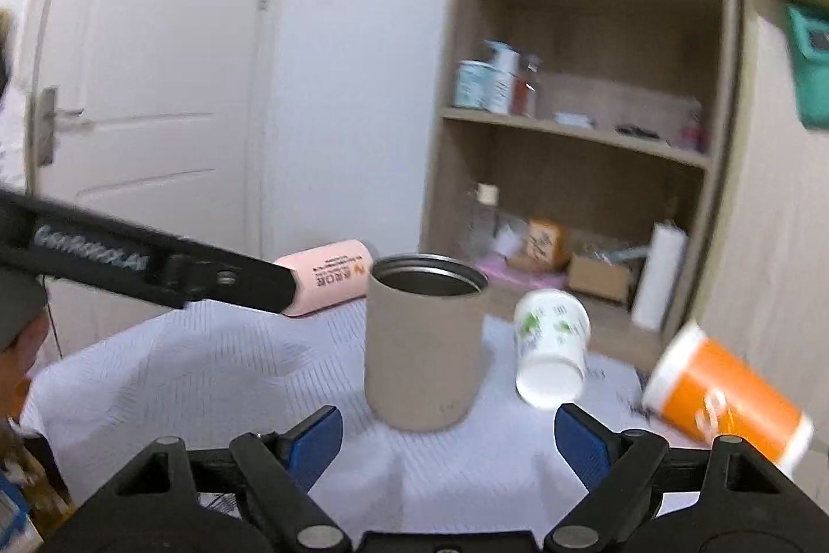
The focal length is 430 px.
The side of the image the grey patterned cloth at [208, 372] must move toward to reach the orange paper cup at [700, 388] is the right.
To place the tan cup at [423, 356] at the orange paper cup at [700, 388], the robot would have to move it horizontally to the right in the image.
